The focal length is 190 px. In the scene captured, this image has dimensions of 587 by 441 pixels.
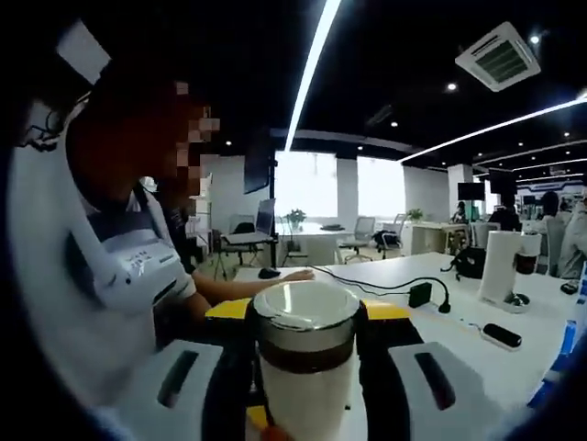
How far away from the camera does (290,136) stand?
157.84 inches

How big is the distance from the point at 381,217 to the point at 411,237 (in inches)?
76.41

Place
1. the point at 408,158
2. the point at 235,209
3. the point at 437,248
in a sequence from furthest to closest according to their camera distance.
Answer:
the point at 408,158
the point at 235,209
the point at 437,248

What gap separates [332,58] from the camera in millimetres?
1957

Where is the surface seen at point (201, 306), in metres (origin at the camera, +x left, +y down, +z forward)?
(0.251, 0.221, 0.390)

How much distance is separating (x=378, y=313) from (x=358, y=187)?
5.554 meters

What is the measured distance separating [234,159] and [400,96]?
12.876ft

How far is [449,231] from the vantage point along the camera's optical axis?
9.825 ft

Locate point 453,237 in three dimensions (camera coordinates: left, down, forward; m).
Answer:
(-3.008, 0.424, 3.021)

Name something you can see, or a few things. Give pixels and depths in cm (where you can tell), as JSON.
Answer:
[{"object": "black cable", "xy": [387, 288]}, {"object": "lid", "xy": [305, 317], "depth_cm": 8.3}]

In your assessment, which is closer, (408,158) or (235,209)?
(235,209)

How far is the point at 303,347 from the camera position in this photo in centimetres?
7.4

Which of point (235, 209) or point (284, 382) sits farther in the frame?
point (235, 209)

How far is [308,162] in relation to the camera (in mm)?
5103

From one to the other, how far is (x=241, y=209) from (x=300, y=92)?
2.966m

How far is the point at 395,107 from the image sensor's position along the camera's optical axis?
9.851ft

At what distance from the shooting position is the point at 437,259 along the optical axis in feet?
2.989

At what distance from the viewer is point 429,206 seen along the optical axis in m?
5.186
